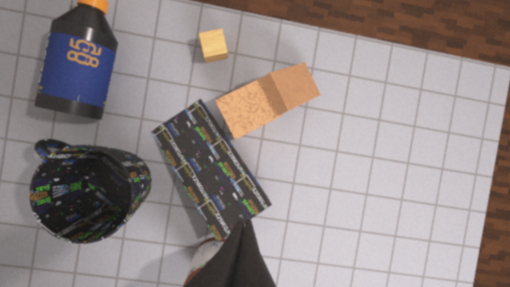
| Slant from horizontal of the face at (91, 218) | 84° |
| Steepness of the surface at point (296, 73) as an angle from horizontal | 42° |
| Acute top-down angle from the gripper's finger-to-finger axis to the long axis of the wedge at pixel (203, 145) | 56° |
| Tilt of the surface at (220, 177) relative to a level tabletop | 17° |
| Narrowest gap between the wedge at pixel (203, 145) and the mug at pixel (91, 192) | 0.027 m |
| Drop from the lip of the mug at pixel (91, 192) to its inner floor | 0.092 m |
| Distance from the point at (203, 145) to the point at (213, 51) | 0.115 m |
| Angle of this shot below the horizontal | 86° |
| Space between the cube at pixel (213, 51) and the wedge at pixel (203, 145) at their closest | 0.046 m |
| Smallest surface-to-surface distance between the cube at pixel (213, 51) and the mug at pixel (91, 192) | 0.145 m |
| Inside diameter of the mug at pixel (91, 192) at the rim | 0.092 m |
